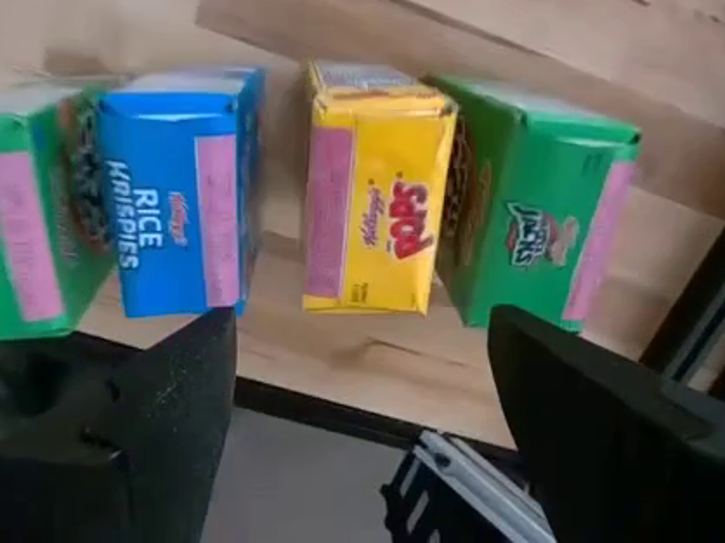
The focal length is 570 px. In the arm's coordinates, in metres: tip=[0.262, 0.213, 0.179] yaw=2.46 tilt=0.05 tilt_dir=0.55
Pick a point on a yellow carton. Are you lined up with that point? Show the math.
Yellow carton: at (384, 118)
Where the gripper would land: (355, 206)
Gap right in the image ~ 0.008 m
Gap up in the image ~ 0.026 m
Image right, in the arm's axes = (cos(yaw), sin(yaw)) = (cos(2.46), sin(2.46)) = (-0.777, 0.630)
Image up, in the arm's axes = (-sin(yaw), cos(yaw)) = (-0.630, -0.777)
Move = gap right * image right + gap up * image up = 0.008 * (-0.777, 0.630) + 0.026 * (-0.630, -0.777) = (-0.023, -0.015) m
Goal = tip + move = (0.262, 0.213) + (-0.023, -0.015) = (0.239, 0.198) m
Length of the move = sqrt((-0.023)**2 + (-0.015)**2) = 0.027 m
Lined up (within 0.02 m)? 0.027 >= 0.02, so no
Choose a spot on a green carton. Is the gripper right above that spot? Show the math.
Green carton: at (542, 153)
Where the gripper would land: (355, 206)
Gap right in the image ~ 0.055 m
Gap up in the image ~ 0.016 m
Image right, in the arm's axes = (cos(yaw), sin(yaw)) = (cos(2.46), sin(2.46)) = (-0.777, 0.630)
Image up, in the arm's axes = (-sin(yaw), cos(yaw)) = (-0.630, -0.777)
Move = gap right * image right + gap up * image up = 0.055 * (-0.777, 0.630) + 0.016 * (-0.630, -0.777) = (-0.053, 0.022) m
Goal = tip + move = (0.262, 0.213) + (-0.053, 0.022) = (0.209, 0.235) m
Length of the move = sqrt((-0.053)**2 + 0.022**2) = 0.057 m
Lined up (within 0.02 m)? 0.057 >= 0.02, so no
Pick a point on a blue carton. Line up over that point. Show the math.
Blue carton: at (179, 117)
Where the gripper would land: (355, 206)
Gap right in the image ~ -0.050 m
Gap up in the image ~ 0.027 m
Image right, in the arm's axes = (cos(yaw), sin(yaw)) = (cos(2.46), sin(2.46)) = (-0.777, 0.630)
Image up, in the arm's axes = (-sin(yaw), cos(yaw)) = (-0.630, -0.777)
Move = gap right * image right + gap up * image up = -0.050 * (-0.777, 0.630) + 0.027 * (-0.630, -0.777) = (0.022, -0.052) m
Goal = tip + move = (0.262, 0.213) + (0.022, -0.052) = (0.284, 0.161) m
Length of the move = sqrt(0.022**2 + (-0.052)**2) = 0.056 m
Lined up already (within 0.02 m)? 0.056 >= 0.02, so no
